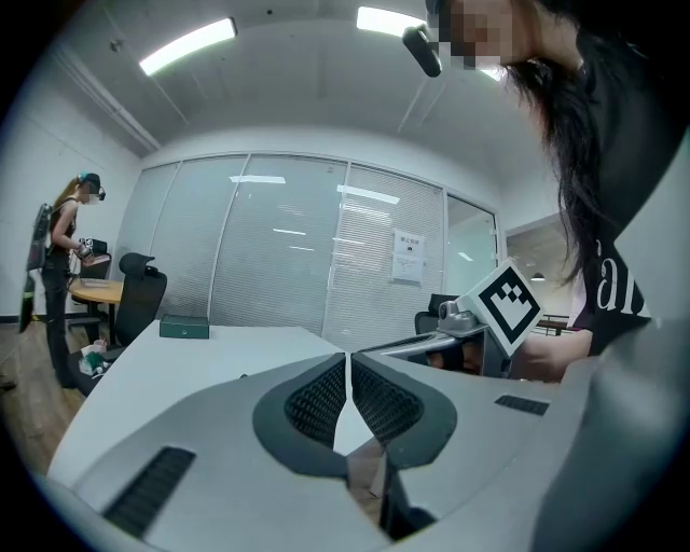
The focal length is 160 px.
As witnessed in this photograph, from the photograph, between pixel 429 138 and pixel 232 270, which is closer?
pixel 232 270

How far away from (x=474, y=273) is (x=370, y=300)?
1298mm

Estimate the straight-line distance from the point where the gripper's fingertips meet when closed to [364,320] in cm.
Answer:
130.5

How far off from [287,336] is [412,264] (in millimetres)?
1195

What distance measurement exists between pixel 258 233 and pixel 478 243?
238.1cm

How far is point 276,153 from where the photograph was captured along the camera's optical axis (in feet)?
4.473

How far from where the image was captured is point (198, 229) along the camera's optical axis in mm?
1243

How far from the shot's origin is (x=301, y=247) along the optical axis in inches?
53.22

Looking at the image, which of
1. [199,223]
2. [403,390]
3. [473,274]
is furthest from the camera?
[473,274]

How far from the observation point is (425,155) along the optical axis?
1.581 meters

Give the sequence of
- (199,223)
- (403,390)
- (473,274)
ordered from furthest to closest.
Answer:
1. (473,274)
2. (199,223)
3. (403,390)

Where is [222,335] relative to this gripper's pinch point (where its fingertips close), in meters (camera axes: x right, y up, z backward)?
(-0.662, -0.265, -0.599)

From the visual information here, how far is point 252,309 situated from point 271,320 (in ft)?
0.614

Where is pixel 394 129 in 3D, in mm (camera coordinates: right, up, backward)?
(578, 1783, -1553)

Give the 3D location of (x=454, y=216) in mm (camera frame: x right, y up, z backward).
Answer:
(1220, 676, -1591)

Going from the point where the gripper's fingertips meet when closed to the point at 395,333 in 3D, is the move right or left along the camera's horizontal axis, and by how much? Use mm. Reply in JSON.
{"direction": "right", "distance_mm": 426}

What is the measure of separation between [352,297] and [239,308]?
985 mm

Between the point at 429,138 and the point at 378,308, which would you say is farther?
the point at 429,138

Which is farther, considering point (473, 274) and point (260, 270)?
point (473, 274)

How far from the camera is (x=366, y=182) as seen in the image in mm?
1460

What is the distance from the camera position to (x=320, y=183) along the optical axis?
4.631ft

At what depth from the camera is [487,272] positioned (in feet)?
5.308

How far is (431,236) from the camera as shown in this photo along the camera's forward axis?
149.5 centimetres

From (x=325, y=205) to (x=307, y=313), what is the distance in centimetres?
96.5

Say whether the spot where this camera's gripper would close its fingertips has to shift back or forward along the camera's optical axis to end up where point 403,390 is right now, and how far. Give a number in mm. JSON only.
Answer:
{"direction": "back", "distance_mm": 46}

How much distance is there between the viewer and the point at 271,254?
4.324 ft

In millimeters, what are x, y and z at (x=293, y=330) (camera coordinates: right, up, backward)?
(-383, -398, -1116)
